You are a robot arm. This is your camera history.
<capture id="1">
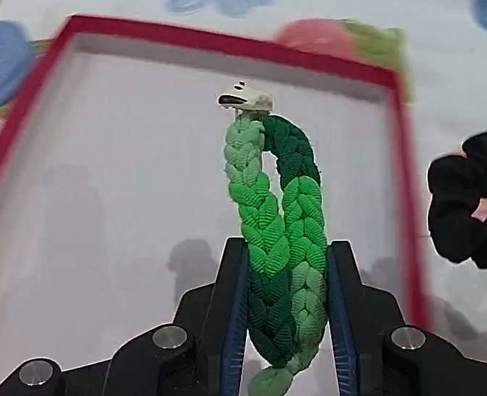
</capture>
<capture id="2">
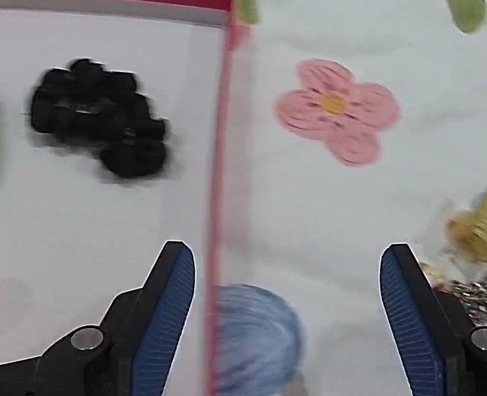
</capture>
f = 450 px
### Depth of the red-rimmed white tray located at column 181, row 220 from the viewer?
22.9 centimeters

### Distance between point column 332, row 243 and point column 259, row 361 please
7.5 centimeters

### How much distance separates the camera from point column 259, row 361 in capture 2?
19.7 centimeters

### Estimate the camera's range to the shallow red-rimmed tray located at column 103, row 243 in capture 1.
20.9 centimeters

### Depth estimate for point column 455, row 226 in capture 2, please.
24.6 centimeters

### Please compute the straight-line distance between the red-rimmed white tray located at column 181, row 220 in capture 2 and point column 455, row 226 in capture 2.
15.9 centimeters

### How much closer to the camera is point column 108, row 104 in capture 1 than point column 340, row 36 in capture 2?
5.5 centimeters

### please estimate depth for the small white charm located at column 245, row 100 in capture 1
14.2 centimeters

